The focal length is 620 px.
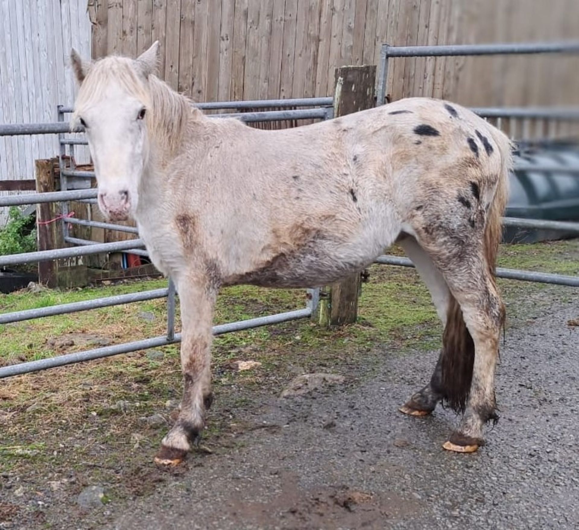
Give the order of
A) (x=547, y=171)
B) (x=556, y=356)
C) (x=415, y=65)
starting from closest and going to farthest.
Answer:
(x=547, y=171) → (x=556, y=356) → (x=415, y=65)

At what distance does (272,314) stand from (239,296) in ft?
2.36

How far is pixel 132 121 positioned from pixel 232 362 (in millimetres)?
2153

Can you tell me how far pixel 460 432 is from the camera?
3303mm

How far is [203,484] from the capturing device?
293 cm

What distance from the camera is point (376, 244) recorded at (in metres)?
3.28

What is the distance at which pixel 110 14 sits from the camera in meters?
6.95

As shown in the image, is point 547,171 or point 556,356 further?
point 556,356

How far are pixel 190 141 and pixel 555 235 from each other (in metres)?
1.96

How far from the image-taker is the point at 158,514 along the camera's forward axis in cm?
268

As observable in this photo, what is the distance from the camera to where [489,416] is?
3324 millimetres

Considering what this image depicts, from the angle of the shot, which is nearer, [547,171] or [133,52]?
[547,171]

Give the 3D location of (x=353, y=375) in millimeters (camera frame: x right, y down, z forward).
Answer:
(441, 761, 4250)

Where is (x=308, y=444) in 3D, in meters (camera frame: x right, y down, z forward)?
(0.10, 0.97, 3.34)

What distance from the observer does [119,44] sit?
7.02 meters

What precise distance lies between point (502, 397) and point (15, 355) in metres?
3.40

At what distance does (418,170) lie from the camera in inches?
125

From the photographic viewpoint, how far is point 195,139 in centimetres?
328

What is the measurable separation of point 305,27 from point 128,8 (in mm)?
2071

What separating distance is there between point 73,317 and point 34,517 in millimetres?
3269

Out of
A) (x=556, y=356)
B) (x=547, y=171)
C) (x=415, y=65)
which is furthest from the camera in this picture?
(x=415, y=65)

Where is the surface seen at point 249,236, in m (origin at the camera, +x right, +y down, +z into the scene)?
(-0.21, -0.15, 3.20)

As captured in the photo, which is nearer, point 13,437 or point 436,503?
point 436,503
